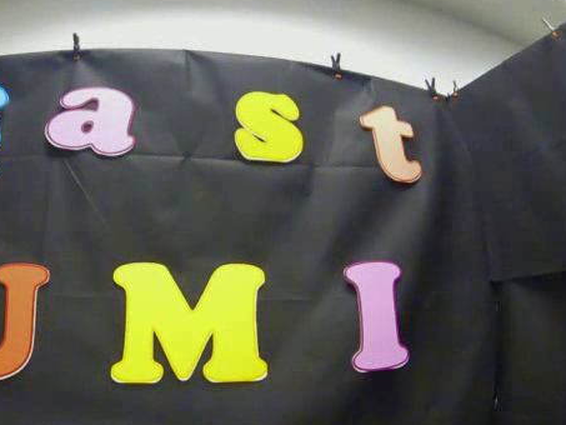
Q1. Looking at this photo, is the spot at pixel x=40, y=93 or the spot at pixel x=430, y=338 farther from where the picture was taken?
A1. Comparing the spot at pixel x=40, y=93 with the spot at pixel x=430, y=338, the object at greater depth is the spot at pixel x=430, y=338.

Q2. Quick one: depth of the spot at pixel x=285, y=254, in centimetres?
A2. The depth of the spot at pixel x=285, y=254 is 89.5 cm.

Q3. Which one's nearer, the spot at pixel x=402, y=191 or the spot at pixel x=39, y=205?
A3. Comparing the spot at pixel x=402, y=191 and the spot at pixel x=39, y=205, the smaller distance from the camera belongs to the spot at pixel x=39, y=205.

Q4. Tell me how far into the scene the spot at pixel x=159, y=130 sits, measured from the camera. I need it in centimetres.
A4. The spot at pixel x=159, y=130 lies at roughly 88.8 cm from the camera.

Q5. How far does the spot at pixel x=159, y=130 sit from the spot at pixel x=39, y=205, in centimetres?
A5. The real-world distance between the spot at pixel x=39, y=205 and the spot at pixel x=159, y=130 is approximately 33.8 cm.

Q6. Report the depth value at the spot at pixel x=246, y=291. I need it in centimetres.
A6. The depth at the spot at pixel x=246, y=291 is 83.1 cm.

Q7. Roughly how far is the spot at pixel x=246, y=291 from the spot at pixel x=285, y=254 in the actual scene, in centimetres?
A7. The actual distance between the spot at pixel x=246, y=291 and the spot at pixel x=285, y=254 is close to 13.4 cm.

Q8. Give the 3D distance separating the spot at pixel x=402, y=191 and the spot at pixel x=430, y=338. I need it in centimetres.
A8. Taking depth into account, the spot at pixel x=402, y=191 and the spot at pixel x=430, y=338 are 43.9 cm apart.

